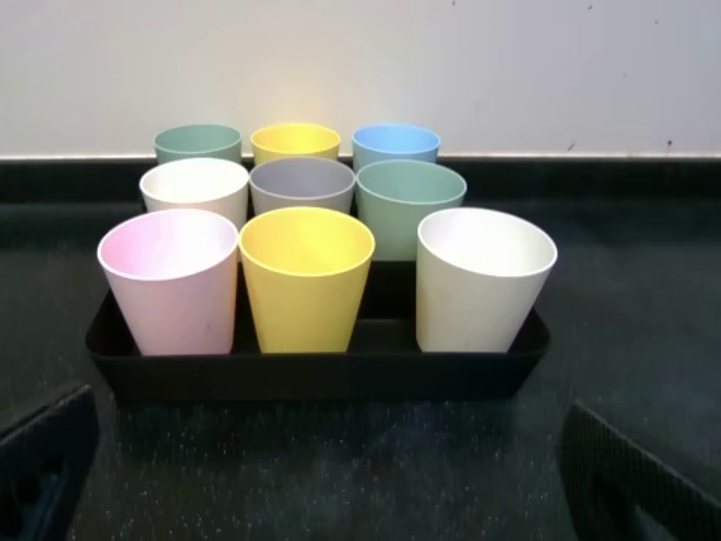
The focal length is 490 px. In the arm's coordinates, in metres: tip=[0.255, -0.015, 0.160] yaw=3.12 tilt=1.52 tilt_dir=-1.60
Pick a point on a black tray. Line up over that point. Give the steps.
Black tray: pixel (314, 373)
Going straight down, the gripper lands: below the picture
Error right in the picture ≈ -0.001 m
Error up in the picture ≈ 0.140 m
Picture right, in the arm's axes = (cos(yaw), sin(yaw)) = (cos(3.12), sin(3.12)) = (-1.000, 0.022)
Picture up, in the arm's axes = (-sin(yaw), cos(yaw)) = (-0.022, -1.000)
Move = error right × picture right + error up × picture up = -0.001 × (-1.000, 0.022) + 0.140 × (-0.022, -1.000) = (-0.002, -0.140) m
Target = tip + move = (0.255, -0.015) + (-0.002, -0.140) = (0.253, -0.155) m
Distance to move = √((-0.002)² + (-0.140)²) = 0.140 m
Lined up already (within 0.02 m)? 0.140 ≥ 0.02, so no
